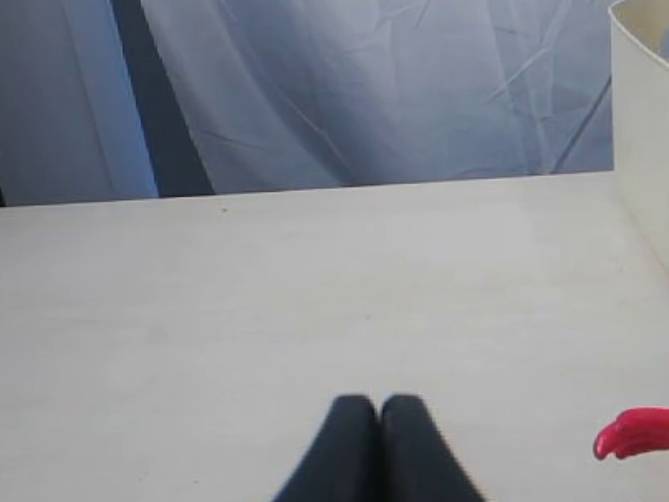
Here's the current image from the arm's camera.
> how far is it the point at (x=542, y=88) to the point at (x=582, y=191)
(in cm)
Approx. 19.8 cm
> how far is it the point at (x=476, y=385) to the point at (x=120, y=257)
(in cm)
Approx. 32.4 cm
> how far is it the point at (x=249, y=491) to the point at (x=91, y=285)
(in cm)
Approx. 26.9 cm
